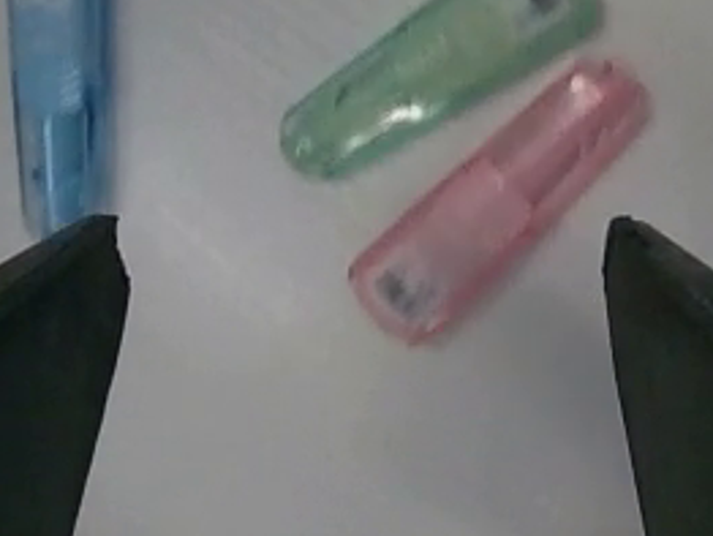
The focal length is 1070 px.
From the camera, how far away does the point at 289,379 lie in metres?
0.287

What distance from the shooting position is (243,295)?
286mm

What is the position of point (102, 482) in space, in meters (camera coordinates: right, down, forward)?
(-0.070, 0.058, 0.310)

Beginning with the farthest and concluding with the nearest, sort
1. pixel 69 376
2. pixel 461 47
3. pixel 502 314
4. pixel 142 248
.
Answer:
pixel 142 248 → pixel 502 314 → pixel 461 47 → pixel 69 376

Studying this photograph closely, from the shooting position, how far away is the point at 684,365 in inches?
4.24

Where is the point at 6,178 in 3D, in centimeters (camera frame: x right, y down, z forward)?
(-9.6, -2.5, 29.8)

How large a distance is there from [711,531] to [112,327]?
0.083m

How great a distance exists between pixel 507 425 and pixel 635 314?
0.148 meters

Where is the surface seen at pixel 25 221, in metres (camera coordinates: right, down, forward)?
(-0.088, -0.013, 0.291)

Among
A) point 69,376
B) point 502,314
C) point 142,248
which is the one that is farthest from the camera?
point 142,248

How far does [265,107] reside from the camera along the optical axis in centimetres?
27.3

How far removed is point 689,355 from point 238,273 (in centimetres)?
19.1

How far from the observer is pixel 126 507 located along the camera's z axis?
0.309 m

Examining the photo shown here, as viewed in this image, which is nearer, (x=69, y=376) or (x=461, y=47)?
(x=69, y=376)

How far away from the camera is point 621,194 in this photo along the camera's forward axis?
0.830 feet

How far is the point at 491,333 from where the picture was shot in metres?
0.269

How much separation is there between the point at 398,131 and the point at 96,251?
0.134 metres

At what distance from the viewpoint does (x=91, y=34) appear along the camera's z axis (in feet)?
0.894

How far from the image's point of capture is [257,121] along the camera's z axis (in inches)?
10.80

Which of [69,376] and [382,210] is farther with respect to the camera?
[382,210]

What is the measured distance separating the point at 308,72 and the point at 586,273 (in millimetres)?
85

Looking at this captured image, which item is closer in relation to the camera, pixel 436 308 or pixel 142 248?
pixel 436 308

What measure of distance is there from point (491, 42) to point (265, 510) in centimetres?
13.9
